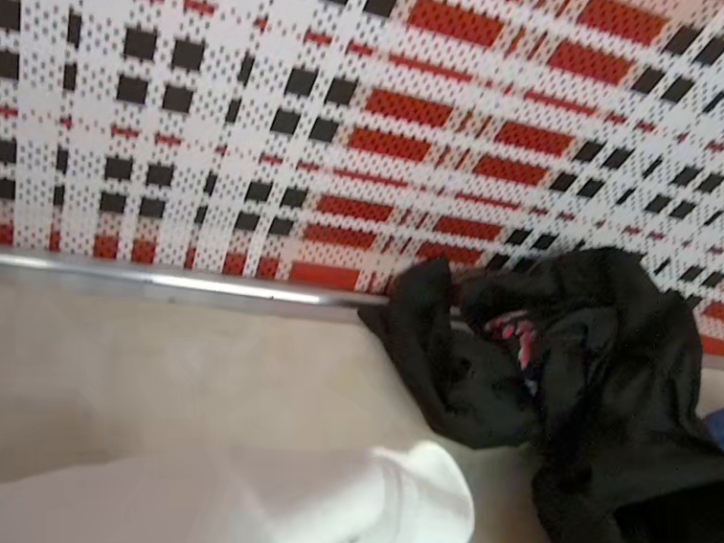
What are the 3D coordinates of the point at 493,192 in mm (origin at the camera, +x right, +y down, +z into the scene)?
(112, -64, 581)

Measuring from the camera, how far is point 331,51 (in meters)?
0.44

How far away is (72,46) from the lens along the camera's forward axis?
39.5cm

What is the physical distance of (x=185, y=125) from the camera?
458 mm

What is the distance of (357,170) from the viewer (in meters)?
0.53

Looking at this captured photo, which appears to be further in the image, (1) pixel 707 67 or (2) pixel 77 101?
(1) pixel 707 67

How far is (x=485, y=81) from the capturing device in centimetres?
48.8

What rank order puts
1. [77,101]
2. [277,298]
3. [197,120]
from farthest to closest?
[277,298] > [197,120] > [77,101]

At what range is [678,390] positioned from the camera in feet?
1.64

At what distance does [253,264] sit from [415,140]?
0.18 metres

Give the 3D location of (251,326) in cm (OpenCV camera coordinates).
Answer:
(-9.2, 4.2, 51.6)

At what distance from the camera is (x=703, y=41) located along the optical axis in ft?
1.64

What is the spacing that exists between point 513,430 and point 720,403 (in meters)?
0.34

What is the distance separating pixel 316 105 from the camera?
471mm

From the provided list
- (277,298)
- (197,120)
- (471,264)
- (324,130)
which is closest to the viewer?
(197,120)

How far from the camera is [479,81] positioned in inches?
19.16

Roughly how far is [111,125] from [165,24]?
8.5 centimetres

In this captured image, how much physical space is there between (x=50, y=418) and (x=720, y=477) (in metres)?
0.44

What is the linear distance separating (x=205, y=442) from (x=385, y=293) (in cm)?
26.8

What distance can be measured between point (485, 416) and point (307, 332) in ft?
0.51

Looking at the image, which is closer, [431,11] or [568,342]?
[431,11]

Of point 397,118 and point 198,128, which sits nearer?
point 198,128

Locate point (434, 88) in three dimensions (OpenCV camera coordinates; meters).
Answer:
(0.050, -0.125, 0.484)
